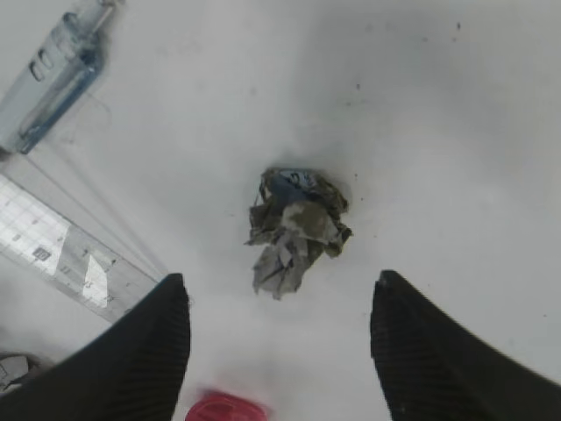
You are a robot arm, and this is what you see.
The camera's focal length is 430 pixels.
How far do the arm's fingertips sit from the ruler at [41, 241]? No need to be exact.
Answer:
0.10 m away.
